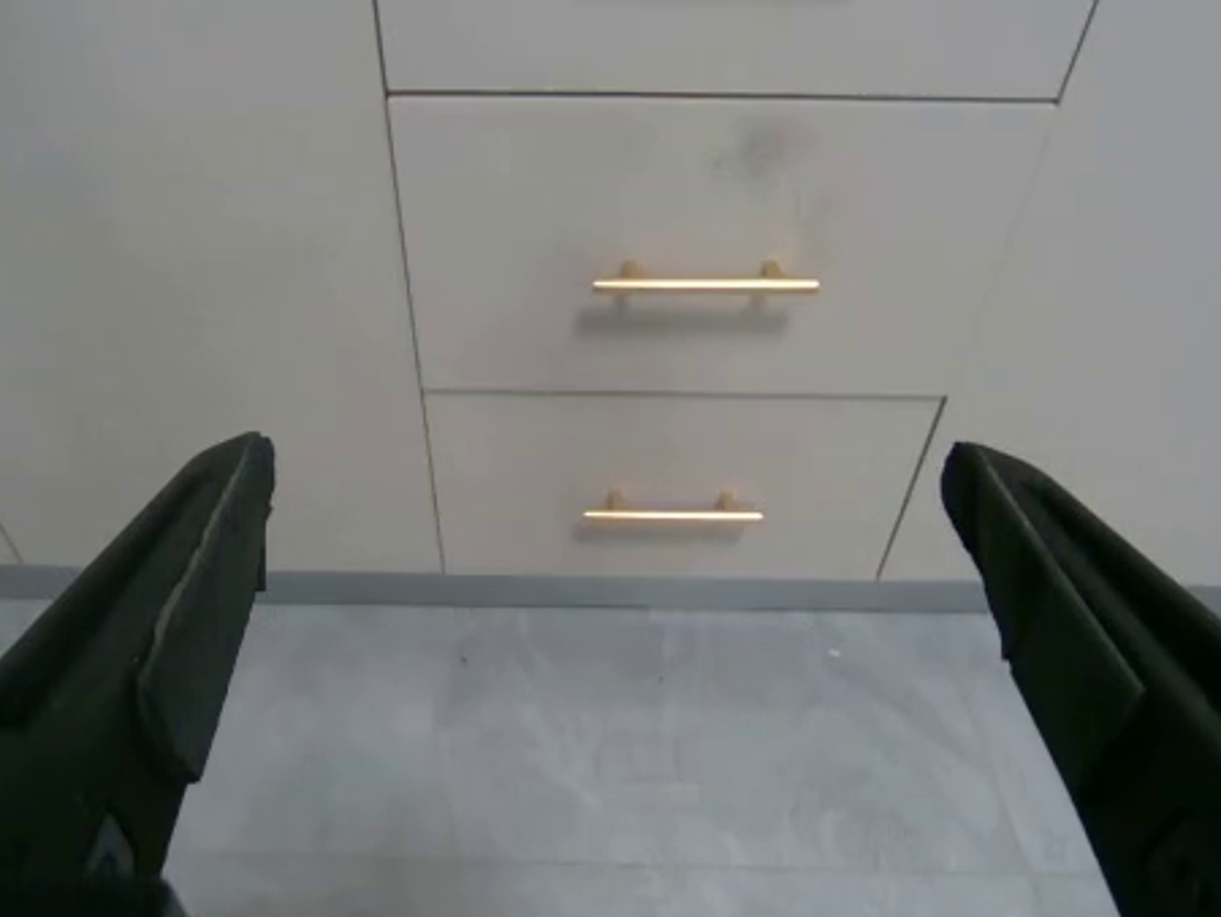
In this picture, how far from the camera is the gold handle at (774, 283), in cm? 65.2 cm
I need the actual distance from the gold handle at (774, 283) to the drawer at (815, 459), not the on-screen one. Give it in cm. 20.6 cm
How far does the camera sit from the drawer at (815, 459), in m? 0.797 m
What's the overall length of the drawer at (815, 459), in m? 0.440 m
